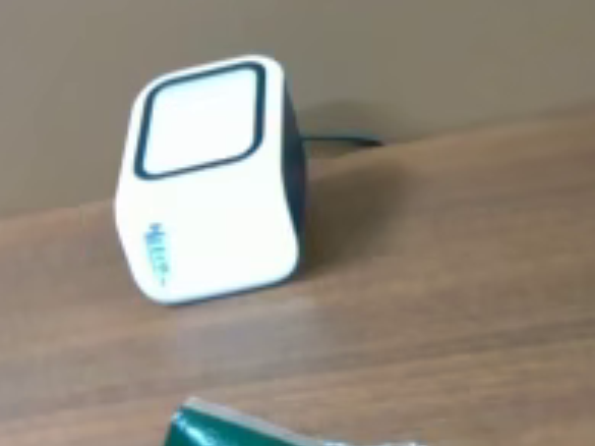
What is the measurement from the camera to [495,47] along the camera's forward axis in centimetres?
59.4

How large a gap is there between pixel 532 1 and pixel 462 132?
94 millimetres

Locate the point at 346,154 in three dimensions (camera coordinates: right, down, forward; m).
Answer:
(0.034, -0.045, 0.643)

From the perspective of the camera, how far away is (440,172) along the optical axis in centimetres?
58.1

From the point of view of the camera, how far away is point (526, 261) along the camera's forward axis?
0.470 metres

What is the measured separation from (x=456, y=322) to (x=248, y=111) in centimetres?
17.1

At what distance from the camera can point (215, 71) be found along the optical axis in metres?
0.575

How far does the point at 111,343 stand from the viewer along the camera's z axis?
0.526m

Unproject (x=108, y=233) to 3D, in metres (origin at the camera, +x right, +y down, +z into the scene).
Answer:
(-0.114, 0.006, 0.648)

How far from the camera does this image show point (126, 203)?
52.4 cm

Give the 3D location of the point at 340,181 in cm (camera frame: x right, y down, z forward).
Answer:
(2.8, -2.6, 60.9)

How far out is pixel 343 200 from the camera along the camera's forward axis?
1.927 ft

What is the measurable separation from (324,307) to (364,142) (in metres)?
0.181

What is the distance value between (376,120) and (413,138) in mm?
26

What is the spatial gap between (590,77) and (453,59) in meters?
0.086

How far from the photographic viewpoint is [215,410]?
0.405m

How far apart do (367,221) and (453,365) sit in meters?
0.151

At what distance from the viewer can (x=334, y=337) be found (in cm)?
46.7
